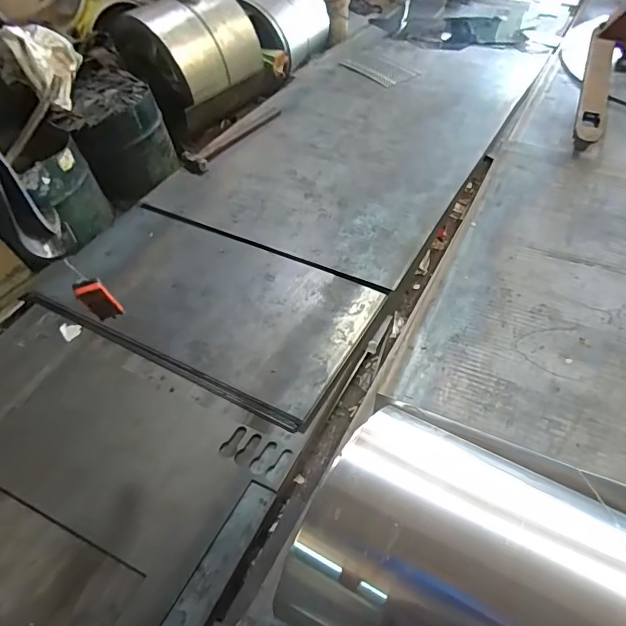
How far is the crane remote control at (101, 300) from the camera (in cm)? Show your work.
Edge pixels: (79, 281), (116, 318)
True size parallel to the image plane ≈ 14.5 cm
Size in the image = √((116 − 79)² + (318 − 281)²) = 52 px
Focal length ≈ 450 px
Distance = focal length × true size / size in the image = 450 × 14.5 / 52 = 125.5 cm
